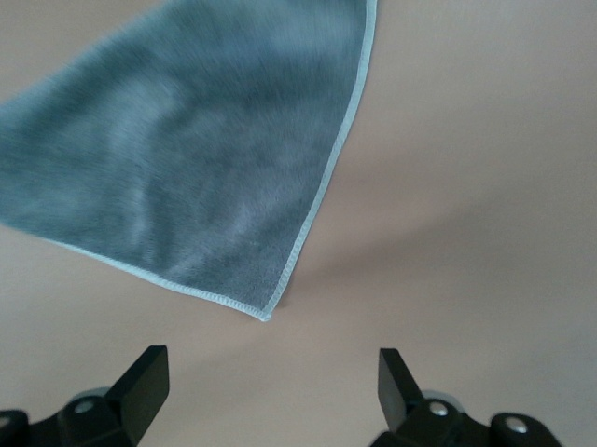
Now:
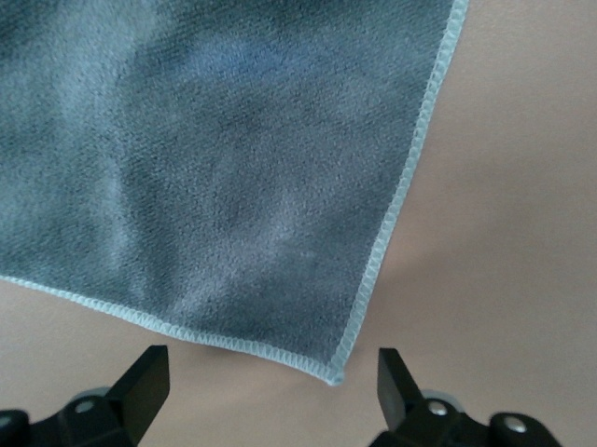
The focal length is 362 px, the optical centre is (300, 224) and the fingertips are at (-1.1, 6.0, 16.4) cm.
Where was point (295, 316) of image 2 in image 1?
[245, 280]
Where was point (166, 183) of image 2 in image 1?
[172, 195]
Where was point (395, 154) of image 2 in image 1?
[310, 188]
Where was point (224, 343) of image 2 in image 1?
[200, 294]
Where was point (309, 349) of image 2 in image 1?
[252, 301]
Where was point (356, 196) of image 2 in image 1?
[286, 211]
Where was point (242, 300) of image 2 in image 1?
[213, 268]
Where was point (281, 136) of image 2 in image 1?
[243, 172]
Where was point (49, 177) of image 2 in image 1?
[99, 185]
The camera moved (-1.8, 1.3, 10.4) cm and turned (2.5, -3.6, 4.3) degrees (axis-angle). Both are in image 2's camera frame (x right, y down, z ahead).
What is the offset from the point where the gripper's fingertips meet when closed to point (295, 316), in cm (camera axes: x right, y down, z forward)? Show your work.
Same point in image 1: (245, 280)
Lens distortion: small
With the camera's turn undone = (245, 280) rotated by (-2.5, 3.6, -4.3) degrees = (273, 299)
Disparity in x = 273 − 295 = -22 px
Pixels from centre = 273 − 300 = -27 px
Depth = (focal length × move right − pixels from centre × move ahead) ÷ disparity = (362 × (-1.8) − (-27) × 10.4) ÷ (-22) = (-651.6 − (-280.8)) ÷ (-22) = -370.8 ÷ (-22) = 16.9 cm
Right of the camera = (x − centre x) × depth ÷ focal length = (295 − 300) × 16.9 ÷ 362 = -0.2 cm
Down from the camera = (y − centre y) × depth ÷ focal length = (316 − 224) × 16.9 ÷ 362 = 4.3 cm
From the fingertips = (right, down, depth) − fingertips = (-0.2, 4.3, 16.9) − (-1.1, 6.0, 16.4) = (0.9, -1.7, 0.5) cm
Between the fingers? maybe
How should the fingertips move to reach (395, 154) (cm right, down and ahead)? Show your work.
Same point in image 1: (310, 188)
Lens distortion: small
With the camera's turn undone = (310, 188) rotated by (-2.5, 3.6, -4.3) degrees = (331, 202)
Disparity in x = 331 − 395 = -64 px
Pixels from centre = 331 − 300 = 31 px
Depth = (focal length × move right − pixels from centre × move ahead) ÷ disparity = (362 × (-1.8) − 31 × 10.4) ÷ (-64) = (-651.6 − 322.4) ÷ (-64) = -974 ÷ (-64) = 15.2 cm
Right of the camera = (x − centre x) × depth ÷ focal length = (395 − 300) × 15.2 ÷ 362 = 4.0 cm
Down from the camera = (y − centre y) × depth ÷ focal length = (154 − 224) × 15.2 ÷ 362 = -2.9 cm
From the fingertips = (right, down, depth) − fingertips = (4.0, -2.9, 15.2) − (-1.1, 6.0, 16.4) = (5.1, -8.9, -1.2) cm
Between the fingers? no
